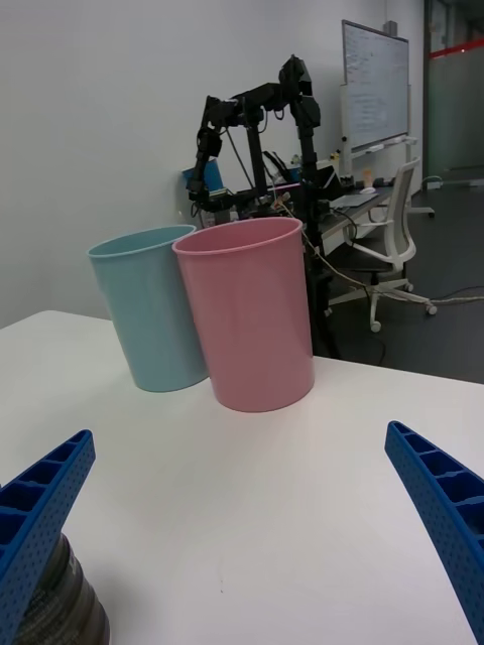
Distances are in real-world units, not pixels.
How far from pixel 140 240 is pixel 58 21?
148.7 cm

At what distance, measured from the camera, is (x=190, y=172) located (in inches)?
81.65

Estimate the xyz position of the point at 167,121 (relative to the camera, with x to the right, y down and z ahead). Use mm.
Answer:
(-361, -1057, 2034)

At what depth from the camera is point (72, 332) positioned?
3.007 feet

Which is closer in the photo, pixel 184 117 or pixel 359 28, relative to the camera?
pixel 184 117

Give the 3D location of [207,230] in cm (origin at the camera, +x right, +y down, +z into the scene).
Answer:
(-4.3, -13.5, 56.2)

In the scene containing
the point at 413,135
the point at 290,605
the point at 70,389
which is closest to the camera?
the point at 290,605

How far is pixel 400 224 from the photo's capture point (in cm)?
228.5

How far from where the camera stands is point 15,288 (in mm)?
1522

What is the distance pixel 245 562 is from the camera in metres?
0.34

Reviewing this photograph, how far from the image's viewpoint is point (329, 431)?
1.522 ft

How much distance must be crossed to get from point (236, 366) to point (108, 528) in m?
0.22

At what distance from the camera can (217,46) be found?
2250 mm

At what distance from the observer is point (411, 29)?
4887 mm

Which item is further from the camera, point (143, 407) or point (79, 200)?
point (79, 200)

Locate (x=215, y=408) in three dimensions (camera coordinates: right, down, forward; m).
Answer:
(-0.031, 0.115, 0.548)

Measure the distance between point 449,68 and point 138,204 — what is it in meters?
5.84

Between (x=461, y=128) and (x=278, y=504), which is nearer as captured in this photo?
(x=278, y=504)

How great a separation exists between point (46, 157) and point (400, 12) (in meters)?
4.96

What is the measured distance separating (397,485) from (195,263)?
311mm

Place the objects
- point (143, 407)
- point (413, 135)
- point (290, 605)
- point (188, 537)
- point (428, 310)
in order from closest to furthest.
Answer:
point (290, 605)
point (188, 537)
point (143, 407)
point (428, 310)
point (413, 135)

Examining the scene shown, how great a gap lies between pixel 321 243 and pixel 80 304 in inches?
45.37

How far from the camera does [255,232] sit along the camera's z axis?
567mm
